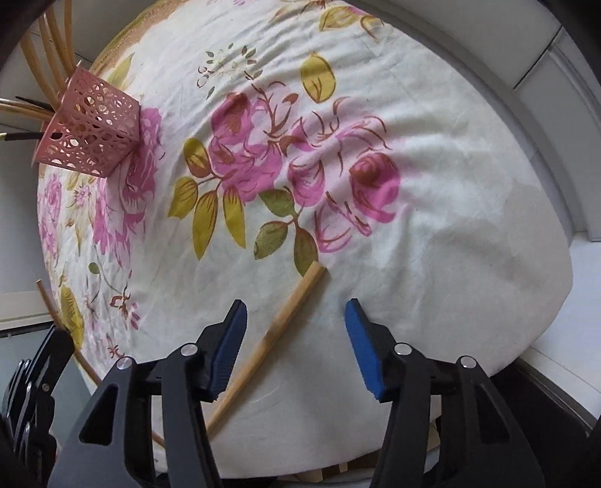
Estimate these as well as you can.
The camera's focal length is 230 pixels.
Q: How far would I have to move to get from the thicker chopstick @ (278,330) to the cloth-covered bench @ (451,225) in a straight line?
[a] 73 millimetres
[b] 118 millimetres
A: [b] 118 millimetres
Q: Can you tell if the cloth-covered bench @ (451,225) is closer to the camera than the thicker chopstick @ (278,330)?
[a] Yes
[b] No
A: [a] Yes
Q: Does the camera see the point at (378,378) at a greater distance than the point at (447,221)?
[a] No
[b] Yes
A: [a] No
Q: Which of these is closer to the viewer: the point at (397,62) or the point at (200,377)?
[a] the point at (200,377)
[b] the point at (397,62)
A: [a] the point at (200,377)
